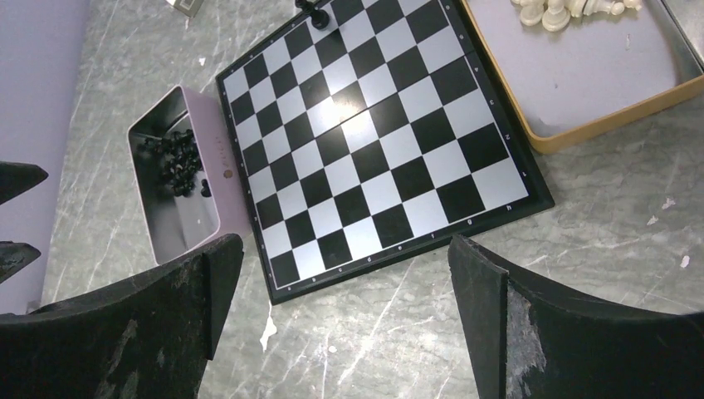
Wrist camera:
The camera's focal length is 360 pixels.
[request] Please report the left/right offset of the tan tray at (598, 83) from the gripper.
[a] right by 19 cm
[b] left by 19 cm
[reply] a
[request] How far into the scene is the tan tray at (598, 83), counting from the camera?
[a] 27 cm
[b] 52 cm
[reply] a
